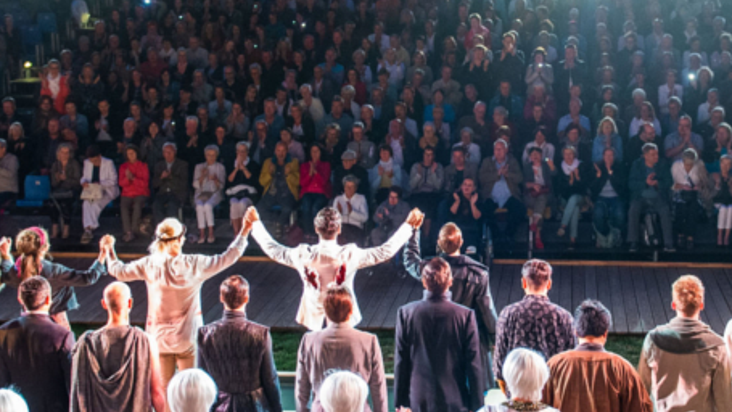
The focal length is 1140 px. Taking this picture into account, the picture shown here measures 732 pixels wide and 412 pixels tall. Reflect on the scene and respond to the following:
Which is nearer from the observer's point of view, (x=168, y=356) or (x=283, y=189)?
(x=168, y=356)

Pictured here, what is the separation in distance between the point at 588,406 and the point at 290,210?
7699mm

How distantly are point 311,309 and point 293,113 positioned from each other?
245 inches

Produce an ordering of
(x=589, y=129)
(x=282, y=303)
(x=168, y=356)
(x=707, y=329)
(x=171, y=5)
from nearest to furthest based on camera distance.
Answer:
(x=707, y=329) < (x=168, y=356) < (x=282, y=303) < (x=589, y=129) < (x=171, y=5)

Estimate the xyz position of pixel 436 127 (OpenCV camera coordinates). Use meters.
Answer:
(0.76, -0.82, 12.21)

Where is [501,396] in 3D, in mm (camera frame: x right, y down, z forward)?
(898, 1266, 7498)

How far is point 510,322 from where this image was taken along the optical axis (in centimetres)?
540

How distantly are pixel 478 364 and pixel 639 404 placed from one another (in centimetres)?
103

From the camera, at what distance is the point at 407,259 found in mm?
6392

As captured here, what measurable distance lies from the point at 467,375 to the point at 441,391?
0.16m

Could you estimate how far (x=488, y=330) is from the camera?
20.2ft

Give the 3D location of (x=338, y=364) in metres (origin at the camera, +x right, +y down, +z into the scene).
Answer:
(-0.12, 0.71, 5.13)

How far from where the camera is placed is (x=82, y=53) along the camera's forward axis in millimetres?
15331

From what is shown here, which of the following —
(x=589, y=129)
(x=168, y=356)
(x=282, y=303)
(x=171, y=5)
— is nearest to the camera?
(x=168, y=356)

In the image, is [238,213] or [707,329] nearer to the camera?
[707,329]

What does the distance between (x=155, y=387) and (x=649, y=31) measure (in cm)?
1032

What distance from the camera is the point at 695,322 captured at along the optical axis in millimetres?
4958

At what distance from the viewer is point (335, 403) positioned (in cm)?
404

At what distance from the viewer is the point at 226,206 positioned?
497 inches

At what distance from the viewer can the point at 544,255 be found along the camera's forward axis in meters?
11.5

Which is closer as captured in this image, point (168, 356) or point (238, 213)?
point (168, 356)

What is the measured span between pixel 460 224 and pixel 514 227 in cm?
55

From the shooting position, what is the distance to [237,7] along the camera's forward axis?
51.0 feet
